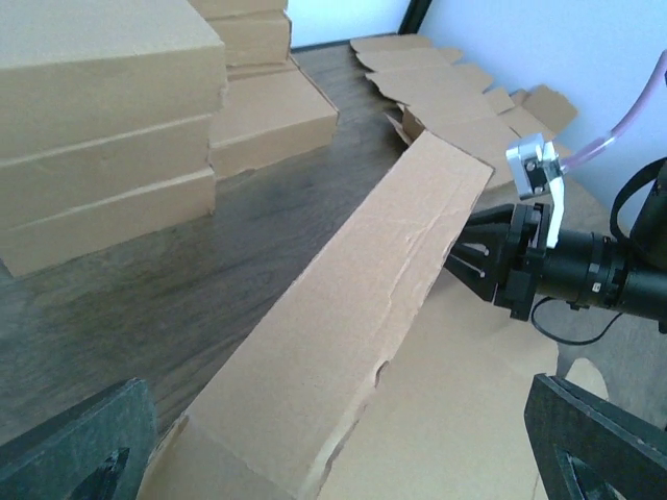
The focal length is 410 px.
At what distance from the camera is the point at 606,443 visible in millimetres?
69

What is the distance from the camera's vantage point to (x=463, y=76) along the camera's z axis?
73.7 cm

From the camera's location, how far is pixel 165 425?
12.23 inches

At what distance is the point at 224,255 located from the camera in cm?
41.0

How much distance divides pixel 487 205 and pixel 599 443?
53.7 centimetres

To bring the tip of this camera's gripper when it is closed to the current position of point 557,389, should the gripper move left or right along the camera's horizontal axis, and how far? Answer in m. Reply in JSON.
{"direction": "right", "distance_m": 0.045}

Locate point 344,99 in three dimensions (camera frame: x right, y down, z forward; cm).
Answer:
(1.0, -23.5, 62.0)

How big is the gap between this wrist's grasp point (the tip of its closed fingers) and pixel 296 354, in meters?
0.088

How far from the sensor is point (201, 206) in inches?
16.34

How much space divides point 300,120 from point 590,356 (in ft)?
1.434

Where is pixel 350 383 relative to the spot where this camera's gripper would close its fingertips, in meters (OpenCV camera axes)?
(0.005, 0.022, 0.081)

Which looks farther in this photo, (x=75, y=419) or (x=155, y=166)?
(x=155, y=166)

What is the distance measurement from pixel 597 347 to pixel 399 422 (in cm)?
28.3

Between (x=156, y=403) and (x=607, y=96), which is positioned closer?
(x=156, y=403)

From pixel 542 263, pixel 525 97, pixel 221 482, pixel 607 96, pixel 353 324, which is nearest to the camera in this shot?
pixel 221 482

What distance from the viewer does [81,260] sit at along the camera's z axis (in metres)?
0.365

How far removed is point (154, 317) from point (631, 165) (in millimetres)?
737

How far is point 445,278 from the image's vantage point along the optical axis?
0.474m

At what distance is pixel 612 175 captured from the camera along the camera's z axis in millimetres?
687

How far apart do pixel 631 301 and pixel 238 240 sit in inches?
13.67

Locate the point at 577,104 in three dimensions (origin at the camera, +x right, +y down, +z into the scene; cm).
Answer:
(40.7, -25.2, 68.4)

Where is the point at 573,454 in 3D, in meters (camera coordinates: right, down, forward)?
(0.046, 0.039, 0.079)

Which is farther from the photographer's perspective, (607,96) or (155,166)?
(607,96)

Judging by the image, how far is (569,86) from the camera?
0.683m

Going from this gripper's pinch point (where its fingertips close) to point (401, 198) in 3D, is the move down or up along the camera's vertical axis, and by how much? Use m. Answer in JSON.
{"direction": "up", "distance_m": 0.069}

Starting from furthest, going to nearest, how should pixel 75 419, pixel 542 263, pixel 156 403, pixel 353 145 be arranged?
pixel 353 145 > pixel 156 403 > pixel 542 263 > pixel 75 419

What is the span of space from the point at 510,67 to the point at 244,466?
2.650 ft
